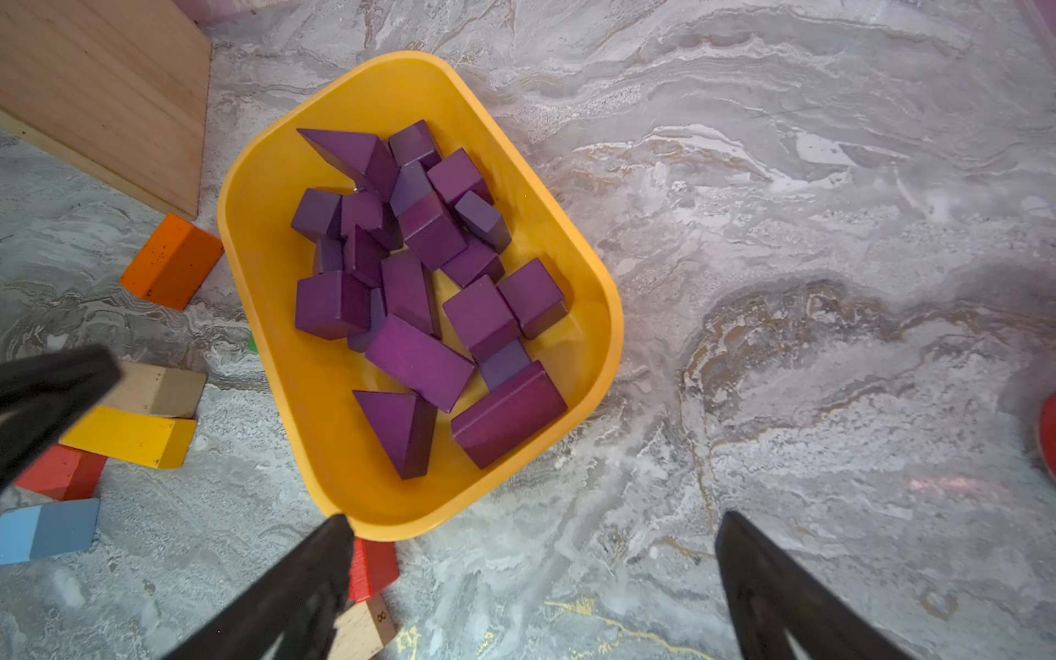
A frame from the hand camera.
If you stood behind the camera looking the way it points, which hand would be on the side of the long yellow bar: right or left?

Left.

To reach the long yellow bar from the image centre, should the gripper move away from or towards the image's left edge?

Towards.

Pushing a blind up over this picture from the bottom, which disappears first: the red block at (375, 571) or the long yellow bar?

The red block.

